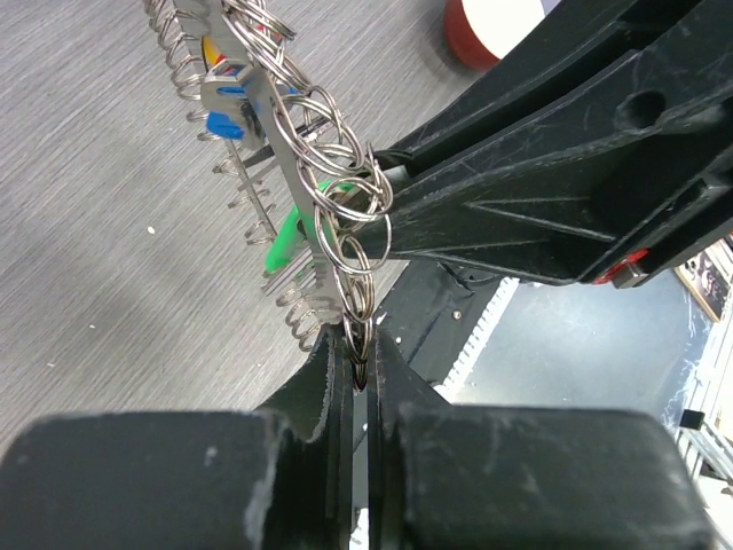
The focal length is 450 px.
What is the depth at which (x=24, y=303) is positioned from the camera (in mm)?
298

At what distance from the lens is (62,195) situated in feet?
1.026

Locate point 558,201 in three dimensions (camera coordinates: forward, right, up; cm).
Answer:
(12.9, 5.5, 2.2)

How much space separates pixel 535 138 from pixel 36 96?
1.152 ft

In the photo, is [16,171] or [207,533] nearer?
[207,533]

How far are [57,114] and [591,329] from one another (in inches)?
23.65

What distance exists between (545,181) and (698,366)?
30.02 inches

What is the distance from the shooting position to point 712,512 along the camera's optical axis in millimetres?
673

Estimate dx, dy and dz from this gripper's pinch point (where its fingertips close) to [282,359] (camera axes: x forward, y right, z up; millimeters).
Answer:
(231, -69, -51)

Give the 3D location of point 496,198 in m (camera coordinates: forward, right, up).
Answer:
(0.122, 0.035, 0.021)

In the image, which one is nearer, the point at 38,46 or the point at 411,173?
the point at 411,173

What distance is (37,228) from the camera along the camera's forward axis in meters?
0.304

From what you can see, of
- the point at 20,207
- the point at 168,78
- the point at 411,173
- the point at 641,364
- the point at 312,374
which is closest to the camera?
the point at 312,374

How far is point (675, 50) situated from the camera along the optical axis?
92 millimetres

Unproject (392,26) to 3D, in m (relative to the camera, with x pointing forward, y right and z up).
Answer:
(0.462, 0.026, 0.259)

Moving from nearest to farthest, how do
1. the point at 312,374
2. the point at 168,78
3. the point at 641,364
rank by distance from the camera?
the point at 312,374, the point at 168,78, the point at 641,364

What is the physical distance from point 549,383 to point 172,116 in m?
0.483

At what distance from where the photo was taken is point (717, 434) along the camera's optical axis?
0.655m

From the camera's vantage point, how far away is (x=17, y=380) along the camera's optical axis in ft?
0.962

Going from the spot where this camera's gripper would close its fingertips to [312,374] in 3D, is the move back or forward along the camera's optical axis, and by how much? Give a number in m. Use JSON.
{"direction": "back", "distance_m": 0.051}

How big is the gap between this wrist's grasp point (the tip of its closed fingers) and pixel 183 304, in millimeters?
241

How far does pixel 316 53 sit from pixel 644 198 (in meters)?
0.374

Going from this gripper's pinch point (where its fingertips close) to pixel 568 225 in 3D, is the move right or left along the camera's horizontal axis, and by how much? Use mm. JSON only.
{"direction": "right", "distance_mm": 61}

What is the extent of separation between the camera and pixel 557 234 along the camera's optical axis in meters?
0.143

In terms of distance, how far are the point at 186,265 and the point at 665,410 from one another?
67.7cm

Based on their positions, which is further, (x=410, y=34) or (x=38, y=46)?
(x=410, y=34)

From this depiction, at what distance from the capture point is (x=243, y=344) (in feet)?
1.199
